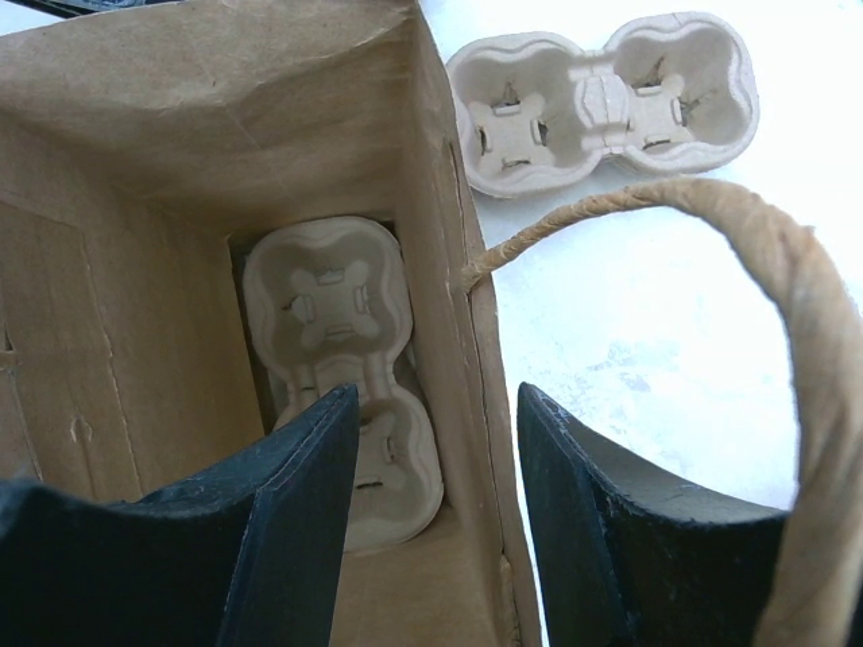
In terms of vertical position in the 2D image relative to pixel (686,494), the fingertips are further up.
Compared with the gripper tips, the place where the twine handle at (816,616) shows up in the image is lower.
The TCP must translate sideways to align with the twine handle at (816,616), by 2.7 centimeters to the right.
